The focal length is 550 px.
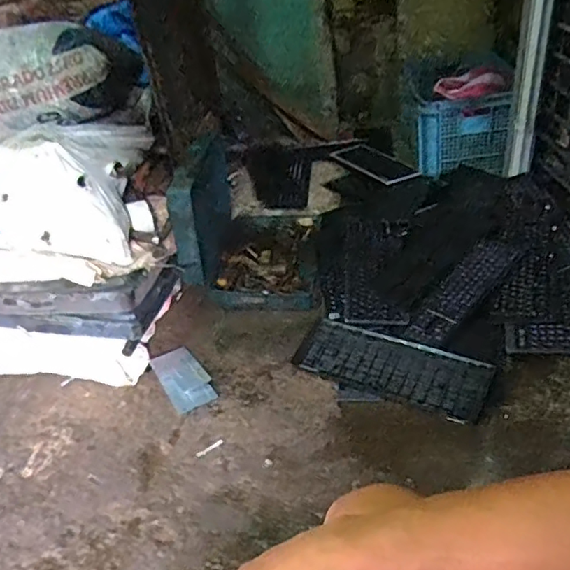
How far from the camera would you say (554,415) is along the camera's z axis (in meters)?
1.069

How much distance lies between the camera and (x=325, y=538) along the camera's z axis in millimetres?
387

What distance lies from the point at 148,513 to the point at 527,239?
44.65 inches

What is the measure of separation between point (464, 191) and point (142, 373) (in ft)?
3.542

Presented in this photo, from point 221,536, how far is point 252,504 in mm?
76

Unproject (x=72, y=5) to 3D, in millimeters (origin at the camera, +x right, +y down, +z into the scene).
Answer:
(-715, -938, 2050)

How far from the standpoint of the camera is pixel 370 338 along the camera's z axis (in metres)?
1.293

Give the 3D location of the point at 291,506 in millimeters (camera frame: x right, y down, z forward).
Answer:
(15, 404, 973)

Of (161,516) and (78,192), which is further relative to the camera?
(78,192)

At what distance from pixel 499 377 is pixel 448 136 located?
1.036 meters

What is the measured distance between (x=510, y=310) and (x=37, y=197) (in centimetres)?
113.4

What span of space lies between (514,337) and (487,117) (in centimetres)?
90.2

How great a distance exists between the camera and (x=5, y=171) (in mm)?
1239

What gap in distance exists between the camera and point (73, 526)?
3.344 ft

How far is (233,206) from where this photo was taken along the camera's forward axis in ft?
6.349

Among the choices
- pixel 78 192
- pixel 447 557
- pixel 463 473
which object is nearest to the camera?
pixel 447 557

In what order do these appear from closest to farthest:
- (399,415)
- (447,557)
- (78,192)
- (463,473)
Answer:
(447,557) → (463,473) → (399,415) → (78,192)

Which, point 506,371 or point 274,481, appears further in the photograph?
point 506,371

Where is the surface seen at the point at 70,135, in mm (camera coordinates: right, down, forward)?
(-496, -341, 1378)

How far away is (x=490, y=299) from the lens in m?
1.388

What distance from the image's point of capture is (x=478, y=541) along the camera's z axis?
0.365 meters

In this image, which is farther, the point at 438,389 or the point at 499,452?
the point at 438,389

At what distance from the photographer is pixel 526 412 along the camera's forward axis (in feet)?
3.555
